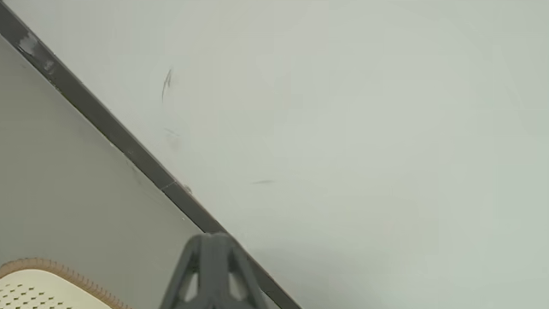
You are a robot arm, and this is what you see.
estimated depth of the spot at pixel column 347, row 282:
104.7 centimeters
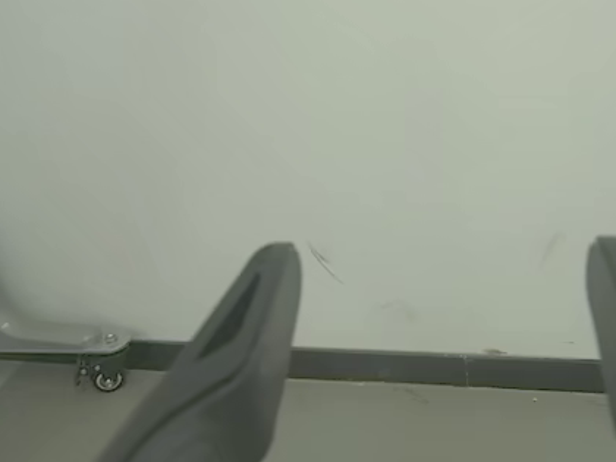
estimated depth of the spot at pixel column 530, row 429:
83.9 centimeters
